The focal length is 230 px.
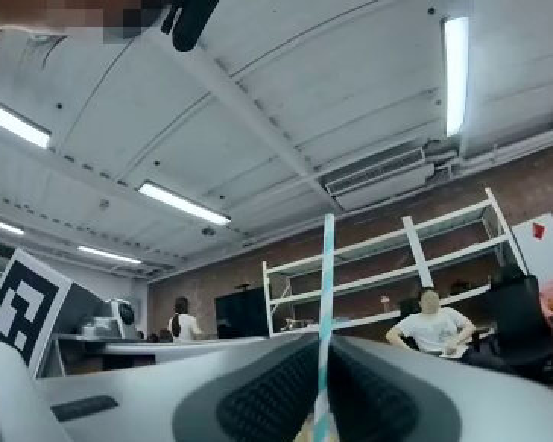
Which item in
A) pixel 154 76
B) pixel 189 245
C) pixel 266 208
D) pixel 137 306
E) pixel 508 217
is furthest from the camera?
pixel 137 306

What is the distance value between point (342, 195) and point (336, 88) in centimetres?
124.5

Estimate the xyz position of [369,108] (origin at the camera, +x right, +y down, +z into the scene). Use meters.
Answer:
(0.793, -1.011, 1.784)

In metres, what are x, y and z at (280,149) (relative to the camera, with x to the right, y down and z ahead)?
(0.021, -0.629, 1.990)

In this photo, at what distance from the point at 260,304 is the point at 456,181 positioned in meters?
3.026

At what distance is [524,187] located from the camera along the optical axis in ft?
5.620

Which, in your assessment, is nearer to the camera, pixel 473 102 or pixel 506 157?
pixel 473 102

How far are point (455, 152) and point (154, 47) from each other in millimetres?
3006

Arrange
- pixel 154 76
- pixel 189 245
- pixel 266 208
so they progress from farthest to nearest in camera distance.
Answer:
pixel 189 245, pixel 266 208, pixel 154 76

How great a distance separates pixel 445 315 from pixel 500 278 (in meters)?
0.615

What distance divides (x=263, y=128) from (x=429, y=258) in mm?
2256

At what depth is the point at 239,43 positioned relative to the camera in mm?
1291

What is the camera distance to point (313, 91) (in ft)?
5.411

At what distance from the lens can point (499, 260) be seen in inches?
66.79

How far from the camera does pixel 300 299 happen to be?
8.759ft

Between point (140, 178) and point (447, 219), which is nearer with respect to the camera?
point (447, 219)

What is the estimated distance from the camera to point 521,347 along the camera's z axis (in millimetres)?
955

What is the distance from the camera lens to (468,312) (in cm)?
172.7

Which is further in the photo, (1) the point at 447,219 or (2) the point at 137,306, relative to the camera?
(2) the point at 137,306

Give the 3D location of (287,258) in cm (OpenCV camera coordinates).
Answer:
(16.0, 56.5, 340.3)

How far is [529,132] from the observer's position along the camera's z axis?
178.9cm

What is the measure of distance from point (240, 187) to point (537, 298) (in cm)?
312.6

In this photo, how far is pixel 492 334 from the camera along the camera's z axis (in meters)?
1.150
